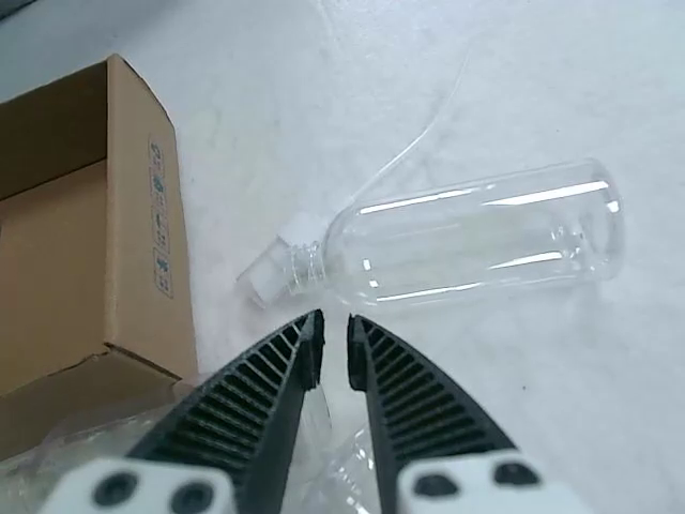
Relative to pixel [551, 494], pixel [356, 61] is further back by 0.19m.
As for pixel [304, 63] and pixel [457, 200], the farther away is pixel [304, 63].
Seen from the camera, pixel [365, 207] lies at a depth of 0.22m.
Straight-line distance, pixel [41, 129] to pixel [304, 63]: 0.14m.
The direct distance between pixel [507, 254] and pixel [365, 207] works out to 0.07m.
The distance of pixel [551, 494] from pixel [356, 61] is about 0.24m.
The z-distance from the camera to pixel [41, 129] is 0.25m.
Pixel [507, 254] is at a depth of 0.19m.
